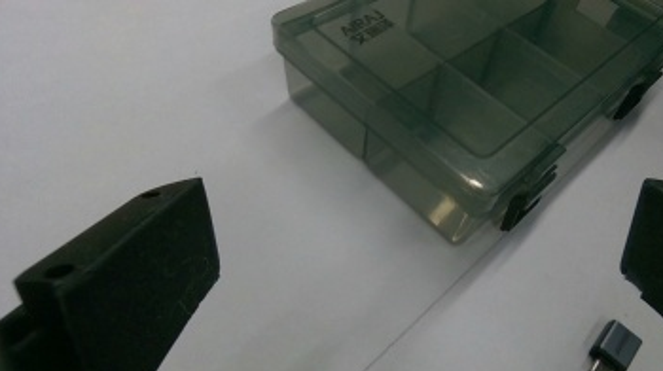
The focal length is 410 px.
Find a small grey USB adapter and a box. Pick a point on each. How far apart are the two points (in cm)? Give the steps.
Small grey USB adapter: at (614, 351), depth: about 16.9 cm
Box: at (455, 88), depth: about 18.3 cm
Difference in the image plane: about 13.0 cm
Depth difference = 18.3 - 16.9 = 1.4 cm
Distance = sqrt(difference in the image plane^2 + depth difference^2) = sqrt(13.0^2 + 1.4^2) = 13.1 cm
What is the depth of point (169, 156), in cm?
19.9
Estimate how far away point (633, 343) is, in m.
0.172
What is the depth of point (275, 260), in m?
0.179
